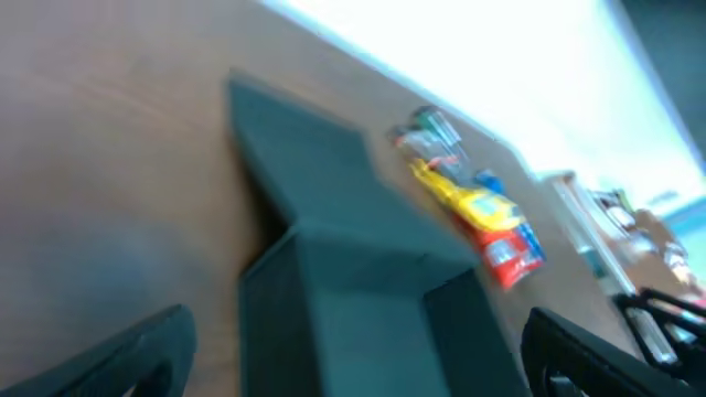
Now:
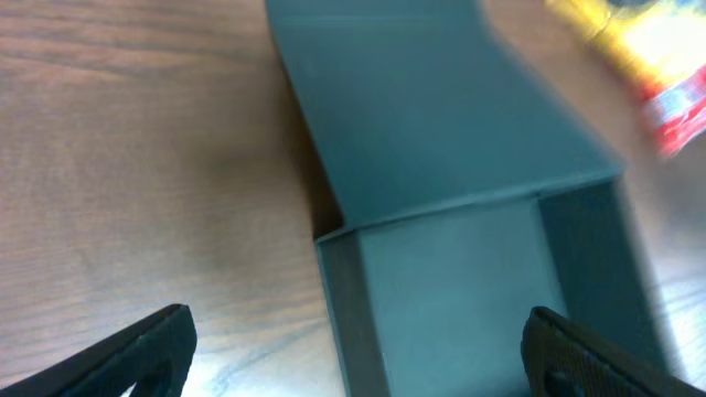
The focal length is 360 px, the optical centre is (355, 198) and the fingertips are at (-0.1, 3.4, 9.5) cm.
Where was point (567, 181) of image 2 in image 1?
[444, 254]
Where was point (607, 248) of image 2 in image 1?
[479, 324]
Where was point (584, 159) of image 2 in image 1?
[453, 246]
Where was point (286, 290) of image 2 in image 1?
[202, 322]
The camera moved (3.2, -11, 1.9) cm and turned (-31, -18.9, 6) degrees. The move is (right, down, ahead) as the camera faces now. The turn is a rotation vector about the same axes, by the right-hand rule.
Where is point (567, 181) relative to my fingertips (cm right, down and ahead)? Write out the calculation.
Same point in image 1: (444, 254)
Lens distortion: small
Without the rotation = (444, 254) rotated by (31, 18.9, -6) degrees = (599, 22)
Parallax in y = 22 - 181 = -159 px
Pixels from centre = 22 - 198 = -176 px
Depth = (focal length * move down - pixels from centre * move ahead) / parallax = (360 * (-11) - (-176) * 1.9) / (-159) = (-3960 - (-334.4)) / (-159) = -3625.6 / (-159) = 22.8 cm
Right of the camera ≈ 13.6 cm
Down from the camera ≈ -1.1 cm
From the fingertips = (right, down, depth) - fingertips = (13.6, -1.1, 22.8) - (-0.1, 3.4, 9.5) = (13.7, -4.5, 13.3) cm
Between the fingers? no
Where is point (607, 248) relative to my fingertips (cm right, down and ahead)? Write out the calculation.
Same point in image 1: (479, 324)
Lens distortion: small
Without the rotation = (479, 324) rotated by (31, 18.9, -6) degrees = (635, 103)
Parallax in y = 103 - 248 = -145 px
Pixels from centre = 103 - 198 = -95 px
Depth = (focal length * move down - pixels from centre * move ahead) / parallax = (360 * (-11) - (-95) * 1.9) / (-145) = (-3960 - (-180.5)) / (-145) = -3779.5 / (-145) = 26.1 cm
Right of the camera ≈ 18.5 cm
Down from the camera ≈ 3.7 cm
From the fingertips = (right, down, depth) - fingertips = (18.5, 3.7, 26.1) - (-0.1, 3.4, 9.5) = (18.6, 0.3, 16.6) cm
Between the fingers? no
